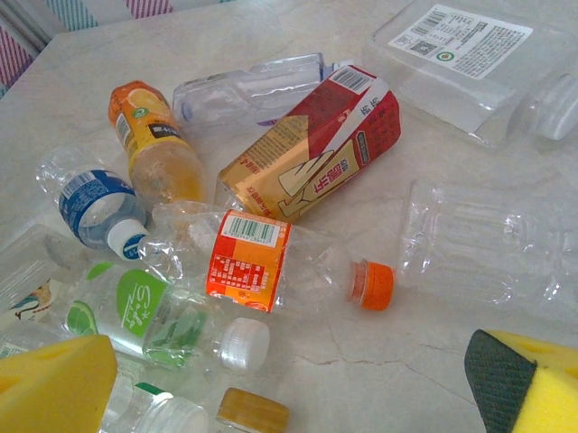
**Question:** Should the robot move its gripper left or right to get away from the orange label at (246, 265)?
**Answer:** right

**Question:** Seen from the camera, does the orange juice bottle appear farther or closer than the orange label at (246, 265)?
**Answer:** farther

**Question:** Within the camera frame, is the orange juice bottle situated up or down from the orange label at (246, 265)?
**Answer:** up

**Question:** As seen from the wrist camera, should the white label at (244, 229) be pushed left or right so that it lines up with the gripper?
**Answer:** right

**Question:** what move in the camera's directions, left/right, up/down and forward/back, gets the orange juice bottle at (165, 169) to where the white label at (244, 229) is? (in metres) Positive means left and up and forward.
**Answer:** -0.077, -0.048, -0.088

